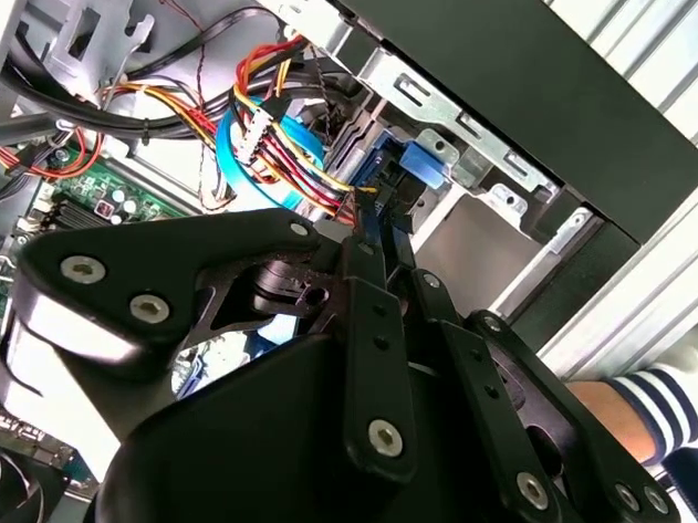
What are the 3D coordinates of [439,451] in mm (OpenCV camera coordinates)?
(16, 33, 76)

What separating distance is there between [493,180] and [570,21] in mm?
203

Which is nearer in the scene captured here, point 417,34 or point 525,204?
point 417,34

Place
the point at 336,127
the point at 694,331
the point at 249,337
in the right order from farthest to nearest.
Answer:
the point at 694,331
the point at 336,127
the point at 249,337

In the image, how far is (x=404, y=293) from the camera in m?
0.128

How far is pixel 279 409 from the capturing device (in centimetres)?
7.0

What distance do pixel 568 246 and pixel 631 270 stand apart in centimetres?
25.9

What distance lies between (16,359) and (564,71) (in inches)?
6.34

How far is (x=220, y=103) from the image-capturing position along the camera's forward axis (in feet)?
0.795

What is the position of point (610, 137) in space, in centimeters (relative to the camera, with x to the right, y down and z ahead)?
(8.9, -4.2, 14.8)

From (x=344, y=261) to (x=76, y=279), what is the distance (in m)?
0.061

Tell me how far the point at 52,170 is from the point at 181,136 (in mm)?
91

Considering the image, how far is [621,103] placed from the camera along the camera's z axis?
144mm

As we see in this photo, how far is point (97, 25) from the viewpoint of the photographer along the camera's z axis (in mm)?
225

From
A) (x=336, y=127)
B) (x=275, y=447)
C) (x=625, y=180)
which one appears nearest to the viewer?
(x=275, y=447)

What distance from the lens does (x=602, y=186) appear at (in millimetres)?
154

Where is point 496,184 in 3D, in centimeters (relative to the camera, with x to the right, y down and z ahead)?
(5.6, -3.0, 16.7)

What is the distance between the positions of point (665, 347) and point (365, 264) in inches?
16.59

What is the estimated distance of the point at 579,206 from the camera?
0.161 metres

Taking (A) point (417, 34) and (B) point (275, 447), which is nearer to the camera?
(B) point (275, 447)

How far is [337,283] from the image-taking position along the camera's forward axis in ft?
0.344

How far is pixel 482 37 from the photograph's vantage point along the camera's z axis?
0.133 meters

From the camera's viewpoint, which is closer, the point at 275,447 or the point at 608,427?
the point at 275,447
